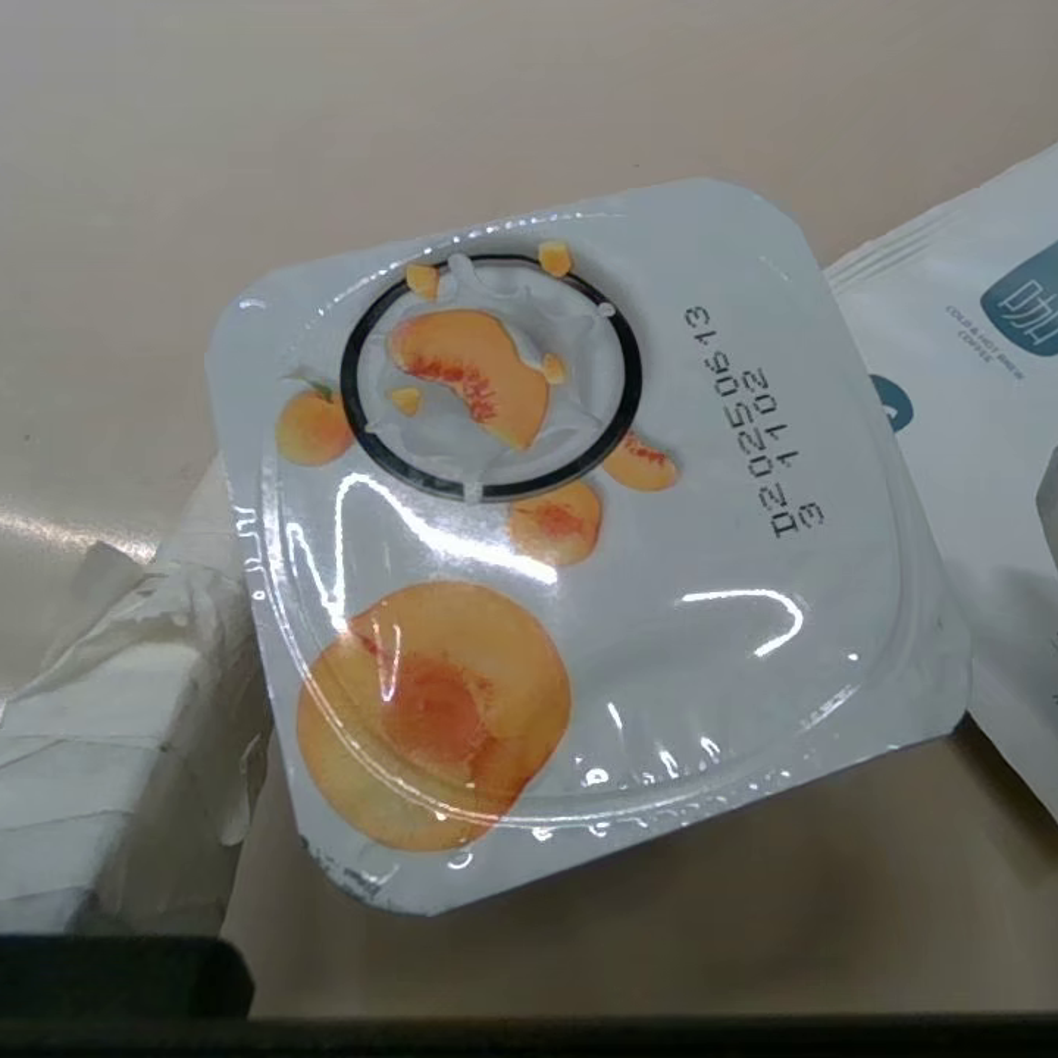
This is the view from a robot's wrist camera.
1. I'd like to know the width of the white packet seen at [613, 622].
6.1 centimetres
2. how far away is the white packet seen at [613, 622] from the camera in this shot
8.1 centimetres
